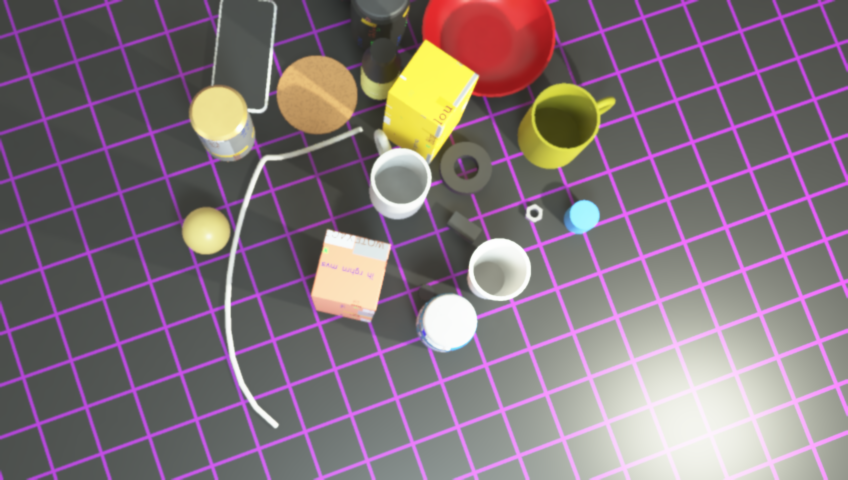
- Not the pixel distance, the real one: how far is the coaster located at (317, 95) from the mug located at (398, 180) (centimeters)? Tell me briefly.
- Estimated: 15 cm.
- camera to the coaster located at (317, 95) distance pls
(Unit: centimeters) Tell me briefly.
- Approximately 136 cm.
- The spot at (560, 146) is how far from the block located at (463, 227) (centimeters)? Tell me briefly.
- Estimated: 17 cm.
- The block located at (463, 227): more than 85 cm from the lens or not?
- Yes
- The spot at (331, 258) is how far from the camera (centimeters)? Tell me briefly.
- 112 cm from the camera.
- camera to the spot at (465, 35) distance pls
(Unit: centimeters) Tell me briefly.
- Approximately 139 cm.
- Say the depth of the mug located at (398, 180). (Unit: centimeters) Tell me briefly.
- Approximately 135 cm.
